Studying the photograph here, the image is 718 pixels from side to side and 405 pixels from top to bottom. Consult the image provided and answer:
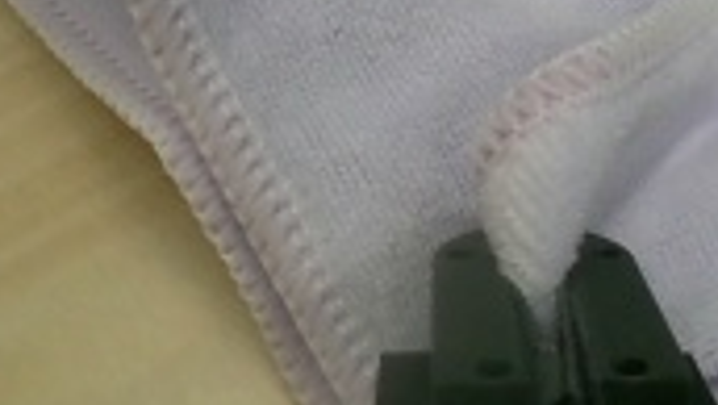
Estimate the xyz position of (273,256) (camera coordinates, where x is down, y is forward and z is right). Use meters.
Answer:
(0.006, 0.098, -0.009)

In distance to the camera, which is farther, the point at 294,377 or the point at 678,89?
the point at 678,89

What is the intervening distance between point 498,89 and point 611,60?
0.015 metres

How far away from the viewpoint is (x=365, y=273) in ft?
0.327

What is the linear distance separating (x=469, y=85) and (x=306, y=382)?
1.75 inches

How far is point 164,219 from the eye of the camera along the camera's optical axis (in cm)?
10.3

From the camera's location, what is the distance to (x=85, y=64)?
108 millimetres

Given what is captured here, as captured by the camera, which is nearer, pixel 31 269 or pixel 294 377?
pixel 294 377

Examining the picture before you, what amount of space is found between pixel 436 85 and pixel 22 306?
0.059 meters

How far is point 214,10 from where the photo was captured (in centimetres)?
10.9

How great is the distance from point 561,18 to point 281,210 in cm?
5.2

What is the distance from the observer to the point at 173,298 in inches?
4.16

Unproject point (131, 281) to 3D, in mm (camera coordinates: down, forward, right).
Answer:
(10, 120, -29)

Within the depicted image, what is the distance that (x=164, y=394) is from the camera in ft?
0.373

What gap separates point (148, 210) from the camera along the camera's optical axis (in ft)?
0.348

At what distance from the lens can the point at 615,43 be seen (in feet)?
0.386

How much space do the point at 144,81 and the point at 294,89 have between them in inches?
0.68

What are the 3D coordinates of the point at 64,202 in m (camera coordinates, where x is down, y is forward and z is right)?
(0.000, 0.124, -0.039)

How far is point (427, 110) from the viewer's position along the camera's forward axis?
0.373ft

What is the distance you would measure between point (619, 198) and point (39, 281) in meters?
0.075
